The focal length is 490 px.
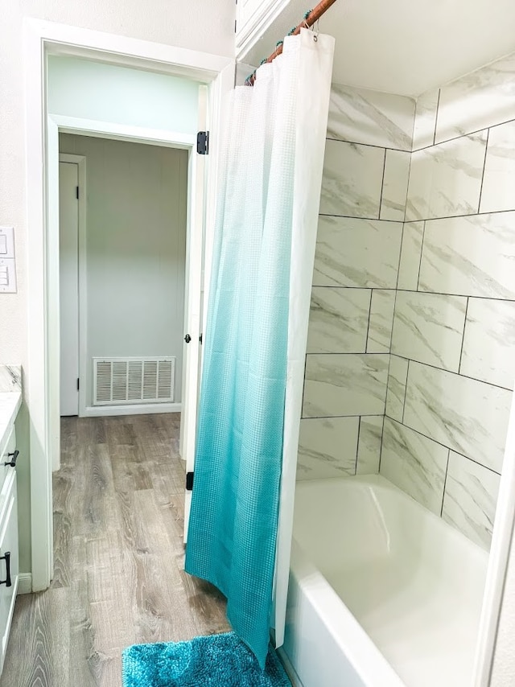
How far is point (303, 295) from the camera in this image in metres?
1.49

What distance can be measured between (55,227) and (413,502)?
8.16 ft

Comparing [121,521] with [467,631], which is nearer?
[467,631]

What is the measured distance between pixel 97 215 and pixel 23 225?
234 centimetres

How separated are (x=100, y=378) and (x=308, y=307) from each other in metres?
3.09

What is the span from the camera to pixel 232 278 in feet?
5.88

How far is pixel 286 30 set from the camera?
1602 mm

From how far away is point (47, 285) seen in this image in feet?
6.15

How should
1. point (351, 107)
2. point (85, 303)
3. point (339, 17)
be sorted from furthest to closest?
point (85, 303), point (351, 107), point (339, 17)

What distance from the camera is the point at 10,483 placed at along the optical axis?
5.48 ft

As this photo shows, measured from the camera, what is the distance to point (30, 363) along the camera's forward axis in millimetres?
1849

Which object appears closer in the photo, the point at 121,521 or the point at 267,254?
the point at 267,254

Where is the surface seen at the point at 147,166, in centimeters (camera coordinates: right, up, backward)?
(-92, 148, -406)

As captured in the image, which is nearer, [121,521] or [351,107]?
[351,107]

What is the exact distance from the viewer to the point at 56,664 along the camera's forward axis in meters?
1.63

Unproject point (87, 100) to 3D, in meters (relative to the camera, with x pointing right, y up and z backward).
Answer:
(-0.97, 1.39, -2.78)

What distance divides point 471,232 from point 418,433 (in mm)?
855

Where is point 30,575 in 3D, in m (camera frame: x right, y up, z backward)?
(-0.92, -0.94, -1.97)

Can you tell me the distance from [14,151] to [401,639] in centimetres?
219

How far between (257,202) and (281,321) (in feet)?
1.36

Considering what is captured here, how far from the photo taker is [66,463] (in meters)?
3.21

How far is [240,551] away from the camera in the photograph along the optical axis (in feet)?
5.37

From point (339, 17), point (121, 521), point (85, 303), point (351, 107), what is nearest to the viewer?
point (339, 17)
